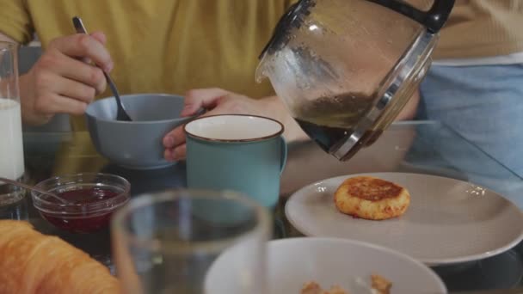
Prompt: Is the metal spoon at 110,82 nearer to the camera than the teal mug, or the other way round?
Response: The teal mug.

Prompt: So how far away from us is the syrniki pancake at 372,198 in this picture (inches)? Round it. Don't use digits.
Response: Thirty-six inches.

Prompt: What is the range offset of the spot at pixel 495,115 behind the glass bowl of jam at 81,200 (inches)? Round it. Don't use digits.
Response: Fifteen inches.

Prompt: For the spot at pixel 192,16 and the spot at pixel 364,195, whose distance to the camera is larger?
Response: The spot at pixel 192,16.

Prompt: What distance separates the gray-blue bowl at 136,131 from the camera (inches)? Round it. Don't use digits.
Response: Thirty-nine inches.

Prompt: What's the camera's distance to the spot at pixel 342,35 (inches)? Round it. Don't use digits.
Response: Thirty-five inches.

